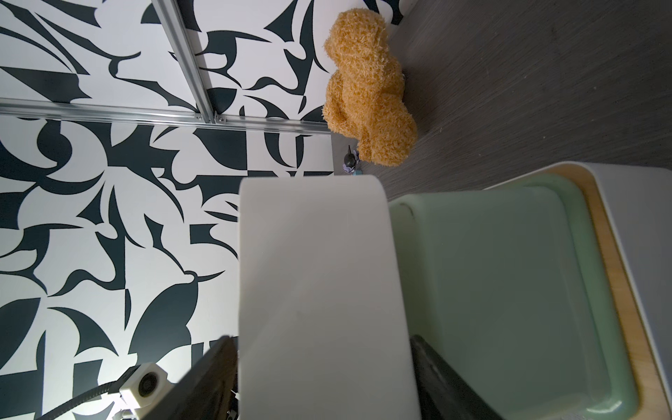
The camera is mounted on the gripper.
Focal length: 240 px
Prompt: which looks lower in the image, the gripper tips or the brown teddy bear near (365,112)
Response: the gripper tips

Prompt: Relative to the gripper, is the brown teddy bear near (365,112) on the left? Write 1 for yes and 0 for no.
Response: 0

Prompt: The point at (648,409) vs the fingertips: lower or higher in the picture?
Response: lower

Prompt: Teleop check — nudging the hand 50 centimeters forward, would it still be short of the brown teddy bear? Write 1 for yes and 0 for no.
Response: 0

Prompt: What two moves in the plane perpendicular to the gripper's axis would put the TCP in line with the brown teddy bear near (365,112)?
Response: 6.9 centimeters to the right, 4.9 centimeters up

